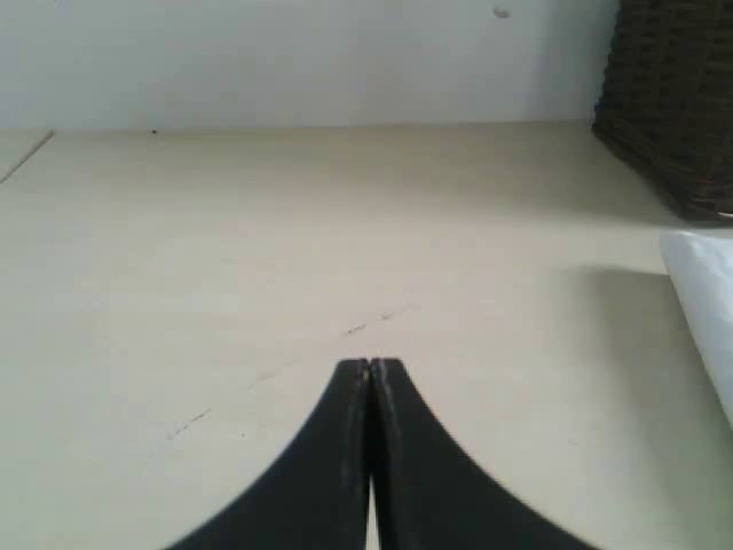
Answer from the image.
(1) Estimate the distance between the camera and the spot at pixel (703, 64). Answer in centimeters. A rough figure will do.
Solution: 45
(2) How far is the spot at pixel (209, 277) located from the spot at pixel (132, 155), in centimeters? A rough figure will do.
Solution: 25
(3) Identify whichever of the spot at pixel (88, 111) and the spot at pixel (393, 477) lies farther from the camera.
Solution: spot at pixel (88, 111)
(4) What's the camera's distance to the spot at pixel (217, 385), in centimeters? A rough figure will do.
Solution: 34
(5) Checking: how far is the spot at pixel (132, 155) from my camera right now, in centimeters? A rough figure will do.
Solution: 61
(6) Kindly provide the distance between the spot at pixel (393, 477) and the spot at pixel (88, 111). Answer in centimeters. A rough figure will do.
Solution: 68
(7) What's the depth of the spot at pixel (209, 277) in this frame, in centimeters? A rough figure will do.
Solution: 43
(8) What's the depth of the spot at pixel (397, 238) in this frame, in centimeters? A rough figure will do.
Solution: 47
